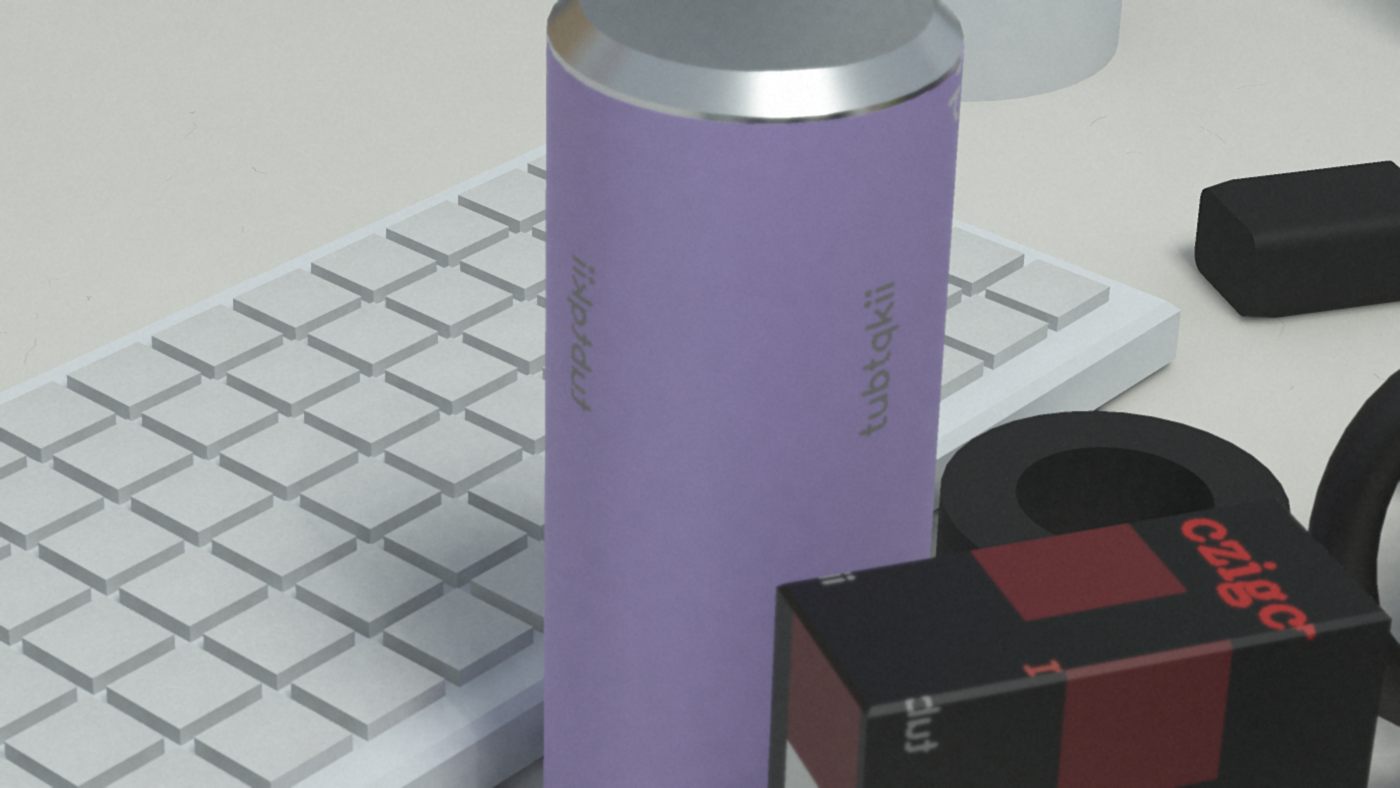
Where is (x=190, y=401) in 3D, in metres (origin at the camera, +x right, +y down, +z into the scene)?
(-0.085, 0.001, 0.582)

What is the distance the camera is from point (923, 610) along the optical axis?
0.406m

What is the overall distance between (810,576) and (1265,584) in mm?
66

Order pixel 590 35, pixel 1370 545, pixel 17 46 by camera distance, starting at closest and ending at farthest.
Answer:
pixel 590 35 → pixel 1370 545 → pixel 17 46

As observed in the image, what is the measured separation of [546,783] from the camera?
493 mm

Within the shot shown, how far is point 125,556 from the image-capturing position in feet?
1.771

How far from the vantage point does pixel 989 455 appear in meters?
0.569

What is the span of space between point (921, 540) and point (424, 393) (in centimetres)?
14.5

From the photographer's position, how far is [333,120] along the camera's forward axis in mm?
720

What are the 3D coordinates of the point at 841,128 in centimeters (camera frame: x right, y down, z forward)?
(1.7, -3.2, 42.2)

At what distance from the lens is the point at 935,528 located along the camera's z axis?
58.6 cm

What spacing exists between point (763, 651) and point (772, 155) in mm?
72

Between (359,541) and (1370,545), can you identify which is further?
(359,541)

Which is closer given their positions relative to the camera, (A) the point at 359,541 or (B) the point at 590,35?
(B) the point at 590,35

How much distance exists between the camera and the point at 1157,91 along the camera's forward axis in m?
0.743

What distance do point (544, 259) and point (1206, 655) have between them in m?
0.251

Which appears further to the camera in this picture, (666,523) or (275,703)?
(275,703)

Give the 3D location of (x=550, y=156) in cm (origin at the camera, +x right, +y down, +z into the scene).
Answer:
(-1.9, -3.0, 44.3)

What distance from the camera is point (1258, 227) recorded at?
645 millimetres

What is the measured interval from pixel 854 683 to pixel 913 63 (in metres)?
0.082

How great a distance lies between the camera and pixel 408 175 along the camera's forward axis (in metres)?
0.698

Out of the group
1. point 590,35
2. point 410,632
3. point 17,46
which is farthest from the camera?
point 17,46

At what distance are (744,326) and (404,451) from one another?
14.9 cm
